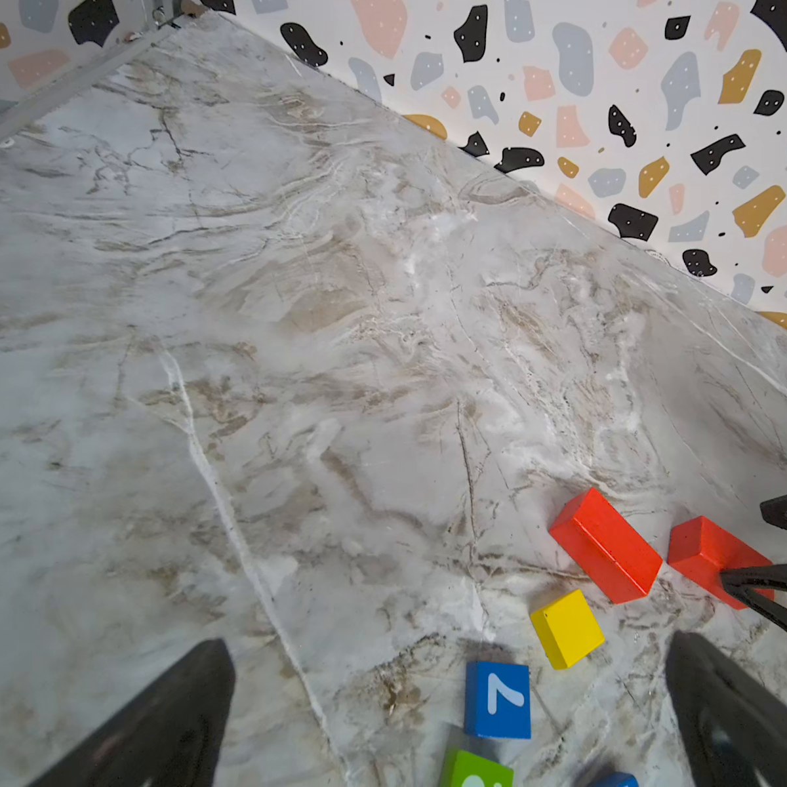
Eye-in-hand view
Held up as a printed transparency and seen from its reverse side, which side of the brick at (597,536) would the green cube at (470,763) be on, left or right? right
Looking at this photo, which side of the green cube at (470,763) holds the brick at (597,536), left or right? right
